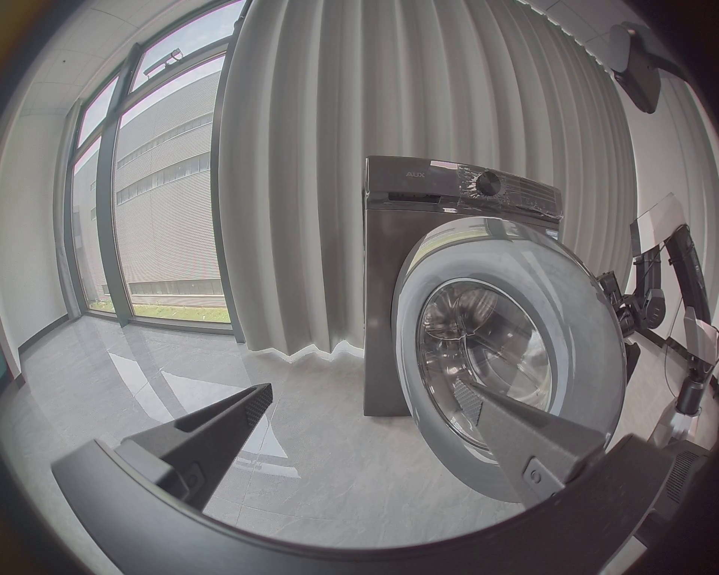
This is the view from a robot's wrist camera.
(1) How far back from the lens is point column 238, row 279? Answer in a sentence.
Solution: The distance between the lens and point column 238, row 279 is 87.2 cm.
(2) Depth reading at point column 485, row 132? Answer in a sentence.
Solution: The camera sees point column 485, row 132 at a depth of 67.0 cm.
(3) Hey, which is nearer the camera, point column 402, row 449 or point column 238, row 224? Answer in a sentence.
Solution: Comparing point column 402, row 449 and point column 238, row 224, the smaller distance from the camera belongs to point column 402, row 449.
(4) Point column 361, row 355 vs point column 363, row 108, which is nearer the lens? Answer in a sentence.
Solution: In the depth comparison of point column 361, row 355 and point column 363, row 108, the closer one is point column 363, row 108.
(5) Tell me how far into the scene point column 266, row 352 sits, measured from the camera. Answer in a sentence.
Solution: Looking through the camera, point column 266, row 352 is about 103.9 cm away.
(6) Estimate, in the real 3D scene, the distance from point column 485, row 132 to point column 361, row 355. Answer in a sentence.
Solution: distance from point column 485, row 132 to point column 361, row 355 is roughly 130.5 cm
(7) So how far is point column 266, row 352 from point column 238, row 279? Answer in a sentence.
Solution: The real-world distance between point column 266, row 352 and point column 238, row 279 is approximately 45.2 cm.
